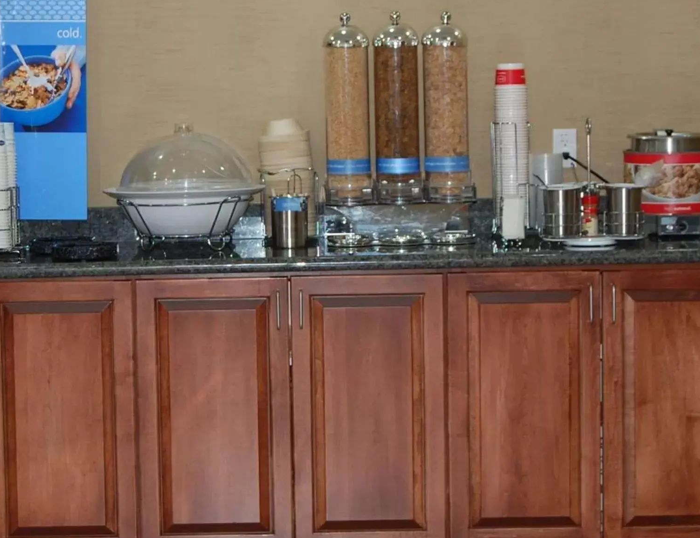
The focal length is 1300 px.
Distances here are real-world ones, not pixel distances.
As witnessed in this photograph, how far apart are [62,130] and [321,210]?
799mm

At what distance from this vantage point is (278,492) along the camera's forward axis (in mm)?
3452

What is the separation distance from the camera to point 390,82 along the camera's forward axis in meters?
3.68

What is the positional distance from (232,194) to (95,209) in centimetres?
50

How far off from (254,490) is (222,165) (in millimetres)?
913

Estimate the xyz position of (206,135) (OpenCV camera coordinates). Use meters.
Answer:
(-0.42, -0.39, 3.80)

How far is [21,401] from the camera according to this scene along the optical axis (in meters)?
3.41

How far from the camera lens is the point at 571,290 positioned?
3421 millimetres

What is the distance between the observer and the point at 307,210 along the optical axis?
363cm

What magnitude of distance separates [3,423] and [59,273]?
0.42 meters

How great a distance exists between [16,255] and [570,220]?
151 centimetres

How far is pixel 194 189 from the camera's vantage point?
141 inches

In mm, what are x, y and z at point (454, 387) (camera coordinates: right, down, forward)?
(271, 308, 3429)

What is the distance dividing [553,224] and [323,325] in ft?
2.29

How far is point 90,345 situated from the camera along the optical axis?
134 inches

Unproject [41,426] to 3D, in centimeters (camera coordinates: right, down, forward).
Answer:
(-81, 41, 341)

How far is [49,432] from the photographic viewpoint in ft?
11.2

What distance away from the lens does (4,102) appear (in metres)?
3.76
